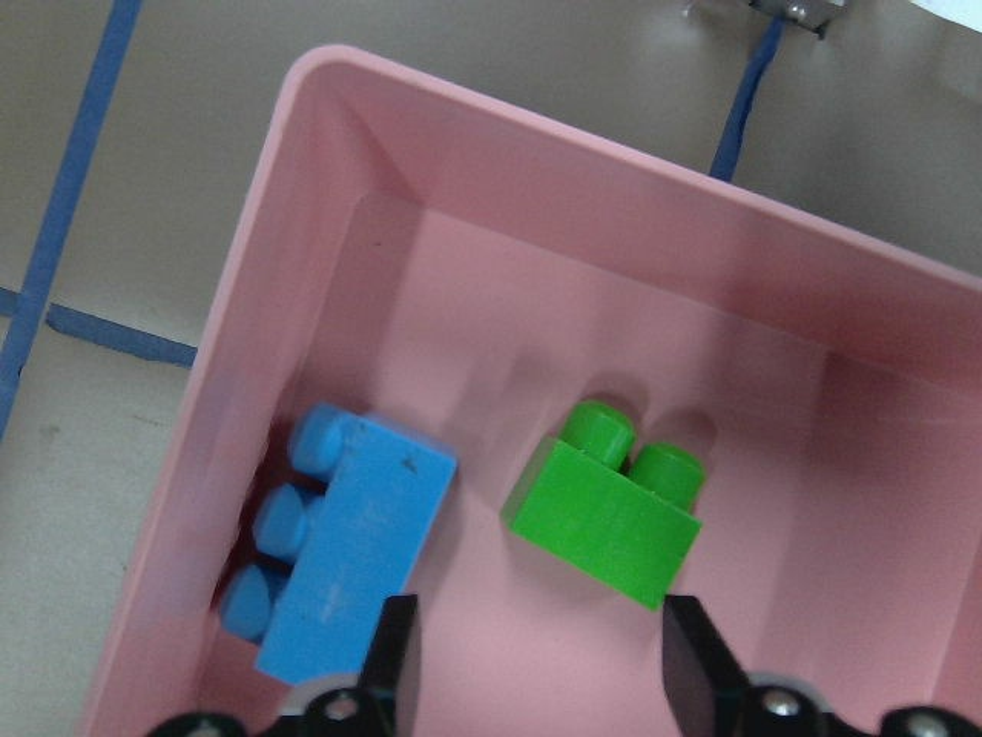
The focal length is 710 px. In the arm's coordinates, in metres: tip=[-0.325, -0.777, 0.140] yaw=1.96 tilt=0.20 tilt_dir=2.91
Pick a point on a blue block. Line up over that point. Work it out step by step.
Blue block: pixel (353, 541)
Spot straight below the gripper: (489, 527)
Error right in the picture ≈ -0.052 m
Error up in the picture ≈ 0.002 m
Picture right, in the arm's axes = (cos(yaw), sin(yaw)) = (cos(1.96), sin(1.96)) = (-0.379, 0.925)
Picture up, in the arm's axes = (-sin(yaw), cos(yaw)) = (-0.925, -0.379)
Move = error right × picture right + error up × picture up = -0.052 × (-0.379, 0.925) + 0.002 × (-0.925, -0.379) = (0.018, -0.049) m
Goal = tip + move = (-0.325, -0.777) + (0.018, -0.049) = (-0.307, -0.826) m
Length of the move = √(0.018² + (-0.049)²) = 0.052 m
Lined up already (within 0.02 m)? 0.052 ≥ 0.02, so no
